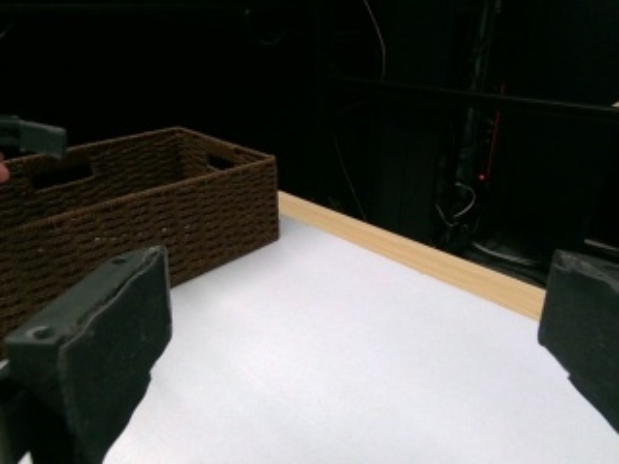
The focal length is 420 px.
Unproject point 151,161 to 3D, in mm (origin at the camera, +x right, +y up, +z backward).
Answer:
(-265, 119, -707)

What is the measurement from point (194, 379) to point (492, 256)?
151.3 centimetres

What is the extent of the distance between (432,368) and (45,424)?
353mm

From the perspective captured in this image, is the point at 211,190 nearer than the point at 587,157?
Yes

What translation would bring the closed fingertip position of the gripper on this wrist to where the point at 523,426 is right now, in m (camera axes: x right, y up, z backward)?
(0.151, -0.140, -0.201)

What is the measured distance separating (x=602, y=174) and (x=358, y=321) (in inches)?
49.61

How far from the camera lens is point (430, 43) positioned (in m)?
1.267

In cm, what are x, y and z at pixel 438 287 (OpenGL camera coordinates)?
(14.6, -6.2, -47.5)

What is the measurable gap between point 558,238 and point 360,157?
0.757 meters

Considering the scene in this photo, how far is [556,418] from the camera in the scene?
317 millimetres

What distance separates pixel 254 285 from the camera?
503 millimetres

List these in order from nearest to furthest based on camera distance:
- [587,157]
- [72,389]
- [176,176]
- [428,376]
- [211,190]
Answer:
[72,389]
[428,376]
[211,190]
[176,176]
[587,157]

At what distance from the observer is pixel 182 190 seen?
0.476m

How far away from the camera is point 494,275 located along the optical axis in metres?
0.530

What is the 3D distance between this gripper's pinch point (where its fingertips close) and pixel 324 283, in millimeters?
388

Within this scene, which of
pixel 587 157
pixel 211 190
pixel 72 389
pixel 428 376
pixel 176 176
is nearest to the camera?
pixel 72 389

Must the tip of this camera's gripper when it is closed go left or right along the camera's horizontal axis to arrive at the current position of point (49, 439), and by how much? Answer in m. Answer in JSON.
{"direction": "left", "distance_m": 0.049}

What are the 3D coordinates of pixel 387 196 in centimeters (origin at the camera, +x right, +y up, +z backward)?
(28.7, 13.2, -154.2)

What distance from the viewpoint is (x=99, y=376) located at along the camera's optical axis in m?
0.067

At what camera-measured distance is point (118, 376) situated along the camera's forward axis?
2.85 inches

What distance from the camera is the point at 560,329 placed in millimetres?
89

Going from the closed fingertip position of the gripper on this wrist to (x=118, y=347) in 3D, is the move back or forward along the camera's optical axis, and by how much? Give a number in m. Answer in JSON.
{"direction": "back", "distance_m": 0.040}

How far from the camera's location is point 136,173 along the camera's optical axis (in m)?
0.694

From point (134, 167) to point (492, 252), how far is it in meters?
1.410

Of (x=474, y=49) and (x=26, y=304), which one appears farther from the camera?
(x=474, y=49)

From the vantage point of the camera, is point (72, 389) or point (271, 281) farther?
point (271, 281)

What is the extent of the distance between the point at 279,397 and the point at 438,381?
135 mm
